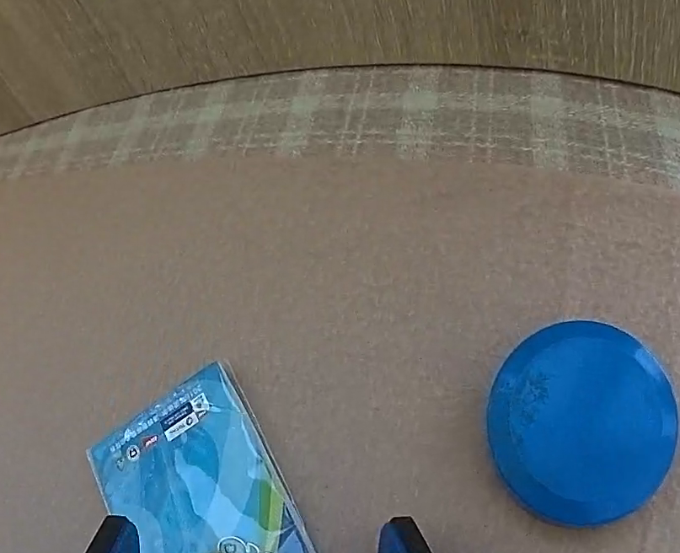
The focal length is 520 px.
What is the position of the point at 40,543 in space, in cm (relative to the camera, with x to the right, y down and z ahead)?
(-10.6, 9.2, 14.5)

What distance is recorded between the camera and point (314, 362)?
0.15 m

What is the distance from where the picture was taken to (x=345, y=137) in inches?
7.60

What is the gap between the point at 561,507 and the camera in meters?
0.10

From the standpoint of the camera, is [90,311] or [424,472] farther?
[90,311]

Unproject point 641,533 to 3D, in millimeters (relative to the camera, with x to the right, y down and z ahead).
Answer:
(78, 57, 102)

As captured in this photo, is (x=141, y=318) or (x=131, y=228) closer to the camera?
(x=141, y=318)

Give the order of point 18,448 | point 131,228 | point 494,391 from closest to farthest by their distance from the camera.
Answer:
point 494,391 < point 18,448 < point 131,228

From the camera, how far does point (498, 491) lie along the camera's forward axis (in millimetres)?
118

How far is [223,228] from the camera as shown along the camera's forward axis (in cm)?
18.7

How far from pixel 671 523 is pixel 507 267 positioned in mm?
84

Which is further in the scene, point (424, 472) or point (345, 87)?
point (345, 87)

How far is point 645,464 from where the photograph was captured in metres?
0.10

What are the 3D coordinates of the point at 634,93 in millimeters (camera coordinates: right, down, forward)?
(112, -74, 167)

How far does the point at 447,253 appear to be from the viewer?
15.5 cm

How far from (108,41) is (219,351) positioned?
0.579 ft

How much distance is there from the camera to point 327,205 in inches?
7.00

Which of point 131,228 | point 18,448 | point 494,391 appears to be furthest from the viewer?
point 131,228

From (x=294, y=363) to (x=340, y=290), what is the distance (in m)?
0.03

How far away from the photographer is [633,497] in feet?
0.32

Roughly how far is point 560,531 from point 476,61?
0.17 metres

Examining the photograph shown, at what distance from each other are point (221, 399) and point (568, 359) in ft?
0.32

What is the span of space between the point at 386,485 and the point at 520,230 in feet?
0.28
